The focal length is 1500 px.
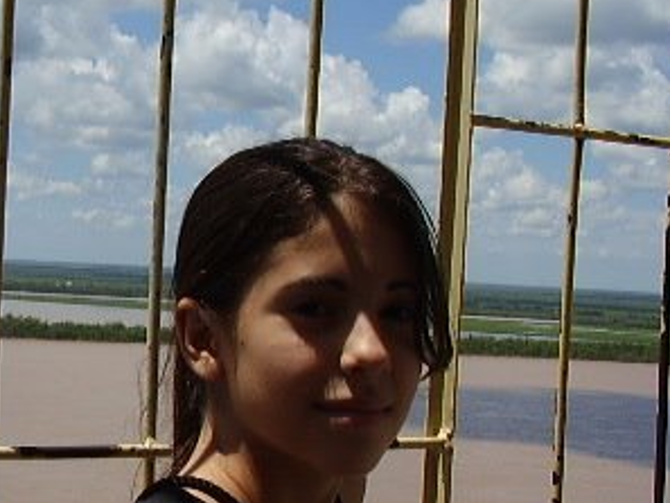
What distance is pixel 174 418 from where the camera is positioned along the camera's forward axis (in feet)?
5.13

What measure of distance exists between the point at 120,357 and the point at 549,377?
1087 cm

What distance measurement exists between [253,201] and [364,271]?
0.13m

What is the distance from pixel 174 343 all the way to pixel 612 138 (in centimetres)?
354

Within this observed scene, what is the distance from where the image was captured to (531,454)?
20.3m

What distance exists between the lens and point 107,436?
18047mm

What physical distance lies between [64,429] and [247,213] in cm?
1737

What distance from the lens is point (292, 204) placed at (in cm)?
135

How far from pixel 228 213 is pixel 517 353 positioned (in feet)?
136

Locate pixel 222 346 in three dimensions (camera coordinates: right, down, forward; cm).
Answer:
(-10, 9, 136)

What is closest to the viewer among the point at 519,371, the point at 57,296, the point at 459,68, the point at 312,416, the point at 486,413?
the point at 312,416

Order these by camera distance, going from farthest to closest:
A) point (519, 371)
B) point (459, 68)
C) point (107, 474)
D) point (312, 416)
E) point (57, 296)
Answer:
point (57, 296) > point (519, 371) > point (107, 474) > point (459, 68) > point (312, 416)

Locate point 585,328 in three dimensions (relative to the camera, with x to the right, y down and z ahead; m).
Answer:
(9.56, 2.93, 56.80)

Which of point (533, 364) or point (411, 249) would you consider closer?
point (411, 249)

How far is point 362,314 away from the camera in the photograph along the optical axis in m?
1.30

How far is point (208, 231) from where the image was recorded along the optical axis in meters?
1.39

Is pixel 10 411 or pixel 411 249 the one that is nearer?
pixel 411 249

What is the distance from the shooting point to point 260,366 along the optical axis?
51.3 inches

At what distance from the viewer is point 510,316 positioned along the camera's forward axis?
62.1 meters

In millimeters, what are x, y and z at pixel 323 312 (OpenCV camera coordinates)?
(-10, 53, 1305)

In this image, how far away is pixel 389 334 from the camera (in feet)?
4.35

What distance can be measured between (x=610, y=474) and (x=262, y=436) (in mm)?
19281

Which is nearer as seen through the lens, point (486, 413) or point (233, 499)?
point (233, 499)
